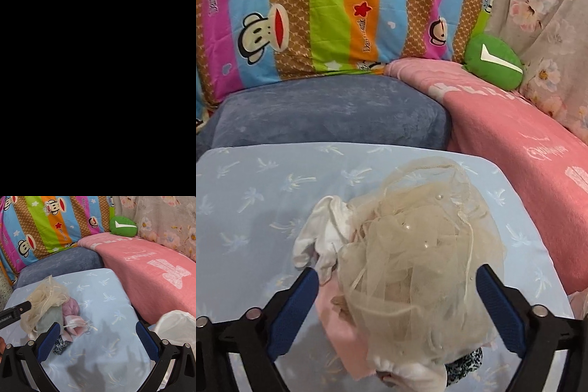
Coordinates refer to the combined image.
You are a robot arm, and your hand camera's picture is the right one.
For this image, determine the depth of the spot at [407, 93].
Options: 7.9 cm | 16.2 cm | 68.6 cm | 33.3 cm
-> 68.6 cm
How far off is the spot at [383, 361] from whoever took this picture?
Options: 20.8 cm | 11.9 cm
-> 11.9 cm
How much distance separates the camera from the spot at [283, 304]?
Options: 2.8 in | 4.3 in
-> 2.8 in
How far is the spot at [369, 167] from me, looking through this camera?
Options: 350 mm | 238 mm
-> 350 mm
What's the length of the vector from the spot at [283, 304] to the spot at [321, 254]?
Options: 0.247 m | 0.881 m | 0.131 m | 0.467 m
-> 0.131 m
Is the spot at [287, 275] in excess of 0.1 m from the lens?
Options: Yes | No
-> Yes
